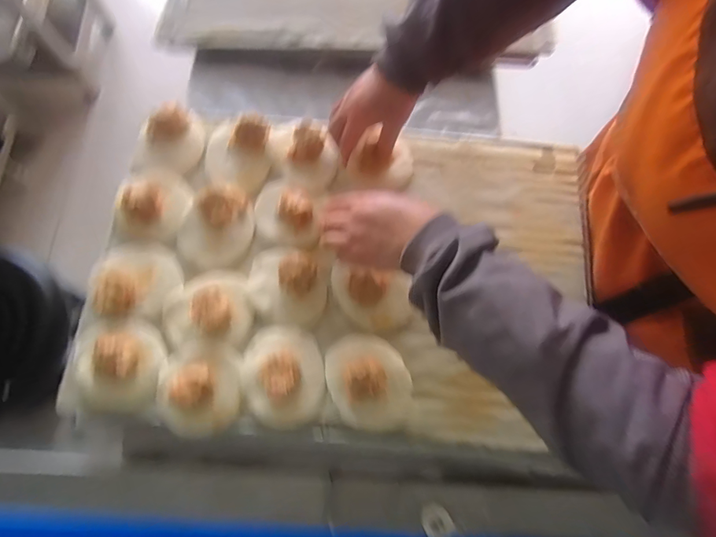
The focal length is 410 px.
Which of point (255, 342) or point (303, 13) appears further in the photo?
point (303, 13)

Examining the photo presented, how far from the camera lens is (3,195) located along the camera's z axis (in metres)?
1.443

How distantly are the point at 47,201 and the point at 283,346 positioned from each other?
1.612 m

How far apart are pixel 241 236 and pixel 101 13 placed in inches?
67.71

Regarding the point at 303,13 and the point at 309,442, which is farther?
the point at 303,13

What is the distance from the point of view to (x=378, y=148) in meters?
0.506

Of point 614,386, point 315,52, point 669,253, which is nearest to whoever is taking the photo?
point 614,386

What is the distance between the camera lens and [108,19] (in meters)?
1.657

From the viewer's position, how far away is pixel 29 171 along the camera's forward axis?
1496mm

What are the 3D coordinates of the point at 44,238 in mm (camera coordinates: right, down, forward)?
(-1213, -115, 1583)

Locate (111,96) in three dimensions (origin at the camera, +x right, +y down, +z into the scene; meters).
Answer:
(-0.994, -0.692, 1.650)

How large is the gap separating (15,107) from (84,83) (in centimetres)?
24.8

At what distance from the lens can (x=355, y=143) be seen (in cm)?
49.8

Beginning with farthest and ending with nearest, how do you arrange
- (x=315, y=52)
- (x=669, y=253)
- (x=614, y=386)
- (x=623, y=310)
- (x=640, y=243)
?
(x=315, y=52) → (x=623, y=310) → (x=640, y=243) → (x=669, y=253) → (x=614, y=386)

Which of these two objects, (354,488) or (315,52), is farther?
(315,52)

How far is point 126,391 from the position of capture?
0.448 meters

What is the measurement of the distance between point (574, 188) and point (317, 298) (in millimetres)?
363

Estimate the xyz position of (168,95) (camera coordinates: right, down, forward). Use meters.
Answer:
(-0.875, -0.795, 1.882)

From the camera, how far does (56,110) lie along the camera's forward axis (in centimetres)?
149.4

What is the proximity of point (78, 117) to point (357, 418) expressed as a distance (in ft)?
5.662

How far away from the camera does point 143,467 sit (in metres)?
0.462

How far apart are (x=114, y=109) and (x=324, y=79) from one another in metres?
1.434

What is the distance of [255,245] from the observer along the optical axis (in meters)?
0.513
